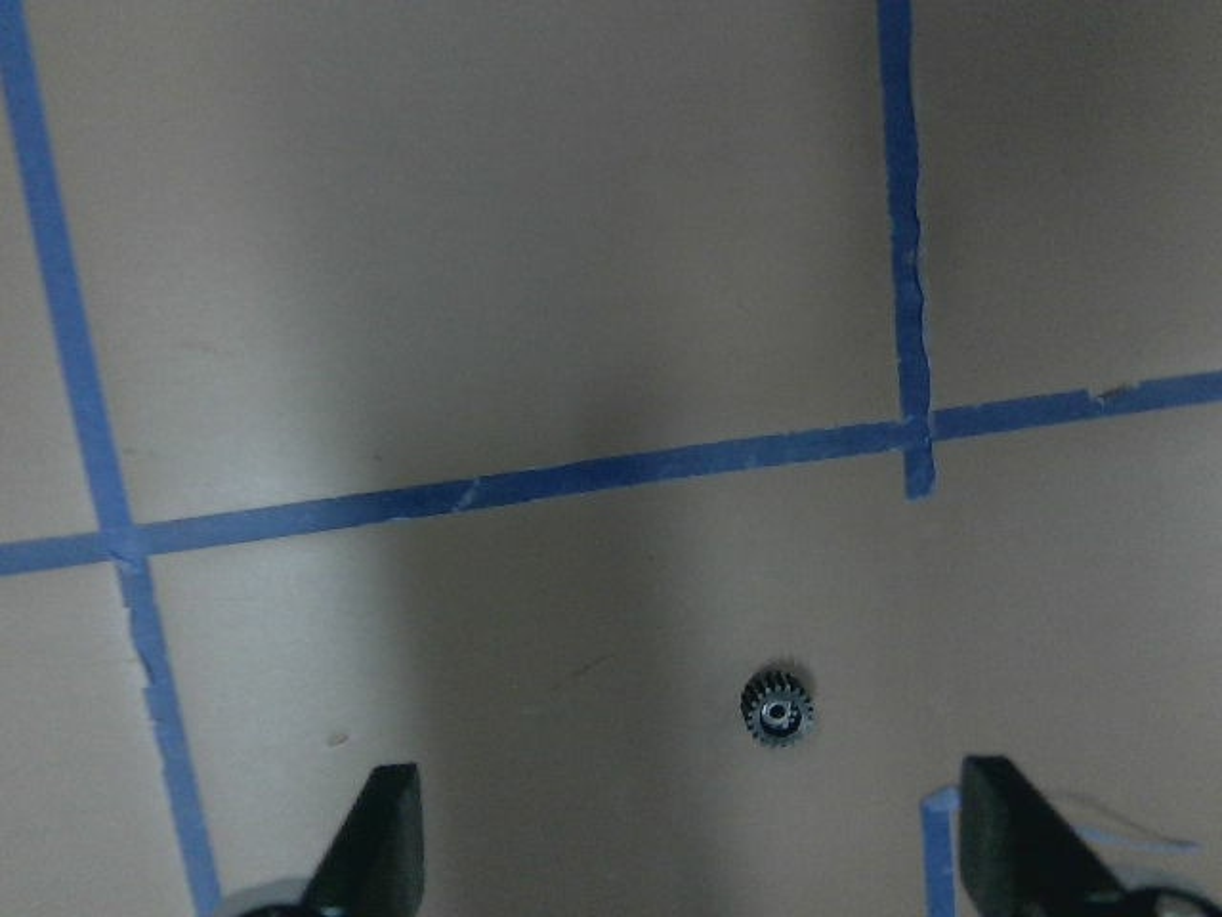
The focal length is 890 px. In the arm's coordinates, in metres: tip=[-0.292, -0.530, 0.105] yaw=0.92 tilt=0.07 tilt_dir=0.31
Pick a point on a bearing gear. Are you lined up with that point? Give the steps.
Bearing gear: at (778, 707)
Going straight down, the gripper lands at: (635, 586)
Error right in the image ≈ 0.046 m
Error up in the image ≈ -0.042 m
Image right, in the arm's axes = (cos(yaw), sin(yaw)) = (cos(0.92), sin(0.92)) = (0.606, 0.796)
Image up, in the arm's axes = (-sin(yaw), cos(yaw)) = (-0.796, 0.606)
Move = error right × image right + error up × image up = 0.046 × (0.606, 0.796) + (-0.042) × (-0.796, 0.606) = (0.061, 0.011) m
Target = tip + move = (-0.292, -0.530) + (0.061, 0.011) = (-0.231, -0.519) m
Length of the move = √(0.061² + 0.011²) = 0.062 m
Lined up (within 0.02 m)? 0.062 ≥ 0.02, so no
